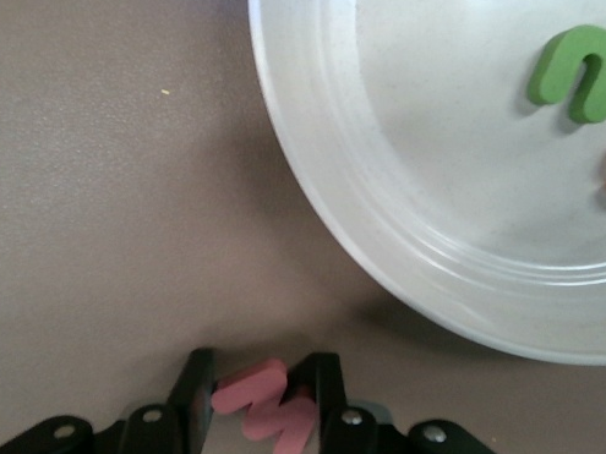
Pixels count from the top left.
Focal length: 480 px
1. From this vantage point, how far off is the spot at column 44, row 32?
~0.136 meters
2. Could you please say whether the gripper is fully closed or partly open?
Partly open, around a pink piece
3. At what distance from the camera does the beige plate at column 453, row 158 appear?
~0.143 meters
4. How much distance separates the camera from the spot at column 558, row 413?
~0.165 meters
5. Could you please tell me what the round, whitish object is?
A plate
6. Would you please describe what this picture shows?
A black gripper holds a pink foam-like piece above a brownish-grey surface, near a white plate with a green curved piece on it.
